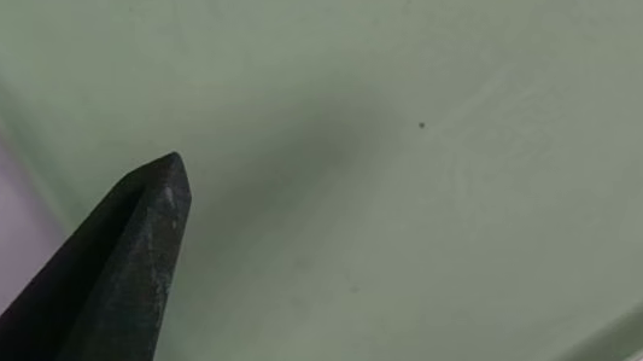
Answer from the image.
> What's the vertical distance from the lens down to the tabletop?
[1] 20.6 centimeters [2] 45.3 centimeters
[1]
